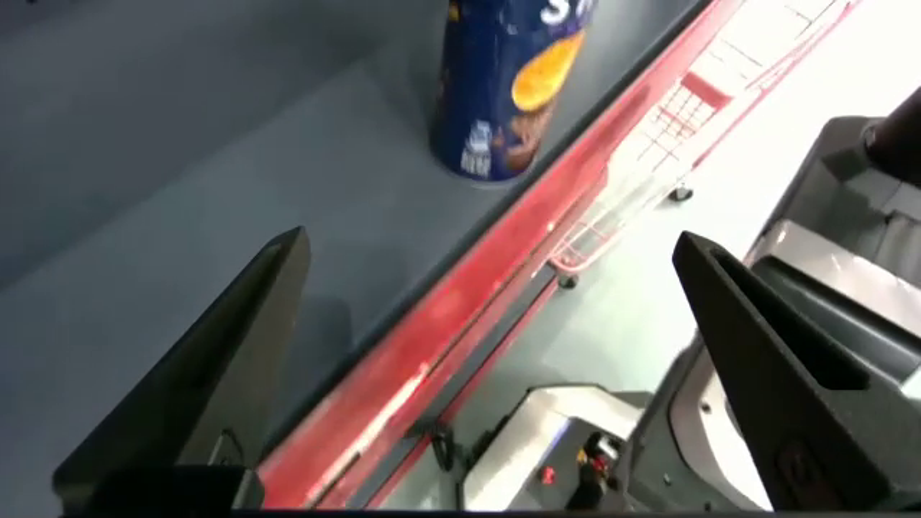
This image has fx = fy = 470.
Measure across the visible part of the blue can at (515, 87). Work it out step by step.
Real span ≈ 5.8 cm
Edge pixels: (439, 77), (557, 93)
Apparent span = √((557 − 439)² + (93 − 77)²) = 119 px
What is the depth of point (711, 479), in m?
0.330
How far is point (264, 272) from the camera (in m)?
0.104
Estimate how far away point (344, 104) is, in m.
0.293
